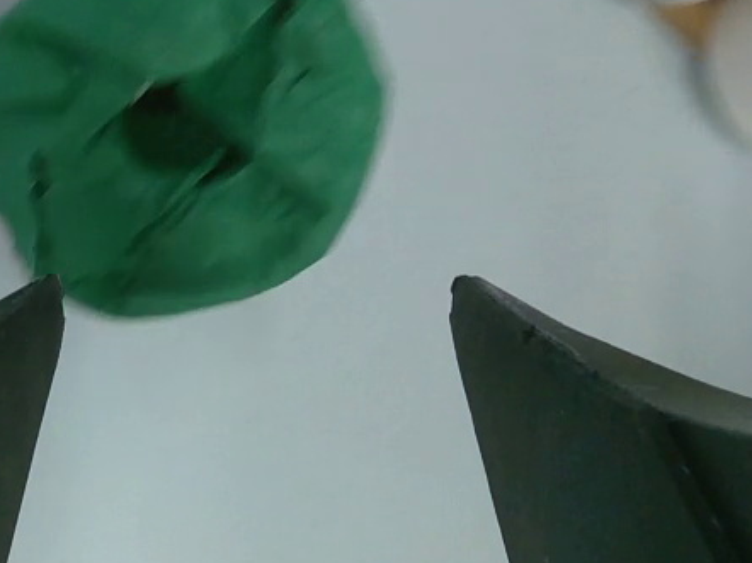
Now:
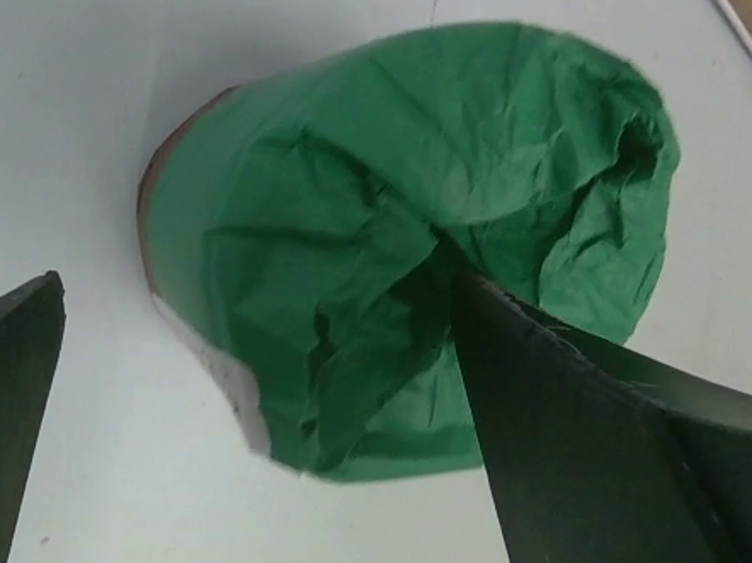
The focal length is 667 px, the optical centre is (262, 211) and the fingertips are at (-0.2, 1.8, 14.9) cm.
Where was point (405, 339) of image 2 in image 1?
[139, 181]
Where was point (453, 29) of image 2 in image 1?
out of view
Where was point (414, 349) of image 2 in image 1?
[155, 191]
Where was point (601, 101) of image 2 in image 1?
out of view
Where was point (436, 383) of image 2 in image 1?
[200, 226]
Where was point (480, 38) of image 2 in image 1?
out of view
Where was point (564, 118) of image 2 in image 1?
out of view
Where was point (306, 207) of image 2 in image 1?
[19, 83]
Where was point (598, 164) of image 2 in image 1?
[262, 5]
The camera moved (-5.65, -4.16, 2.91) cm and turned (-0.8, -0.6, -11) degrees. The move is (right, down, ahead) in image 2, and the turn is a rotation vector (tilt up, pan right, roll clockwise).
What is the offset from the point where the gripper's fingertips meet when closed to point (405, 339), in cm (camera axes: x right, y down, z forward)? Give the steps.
Match in image 1: (139, 181)
Lens distortion: small
With the camera's turn undone = (139, 181) rotated by (0.8, 0.6, 11) degrees = (155, 150)
Shift in x = 155 - 405 = -250 px
Pixels from centre = 155 - 262 = -107 px
Depth = (focal length × move right - pixels from centre × move ahead) / shift = (667 × (-5.65) - (-107) × 2.91) / (-250) = (-3768.55 - (-311.37)) / (-250) = -3457.18 / (-250) = 13.8 cm
Right of the camera = (x - centre x) × depth / focal length = (405 - 262) × 13.8 / 667 = 3.0 cm
Down from the camera = (y - centre y) × depth / focal length = (339 - 211) × 13.8 / 667 = 2.6 cm
From the fingertips = (right, down, depth) - fingertips = (3.0, 2.6, 13.8) - (-0.2, 1.8, 14.9) = (3.2, 0.8, -1.1) cm
Between the fingers? maybe
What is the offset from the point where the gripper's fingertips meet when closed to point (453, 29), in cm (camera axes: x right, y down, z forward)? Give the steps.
Match in image 1: out of view, so can't triangulate
Depth by eye ≈ 13.9 cm
Right of the camera = (x - centre x) × depth / focal length = (453 - 262) × 13.9 / 667 = 4.0 cm
Down from the camera = (y - centre y) × depth / focal length = (29 - 211) × 13.9 / 667 = -3.8 cm
From the fingertips = (right, down, depth) - fingertips = (4.0, -3.8, 13.9) - (-0.2, 1.8, 14.9) = (4.2, -5.6, -1.0) cm
Between the fingers? no
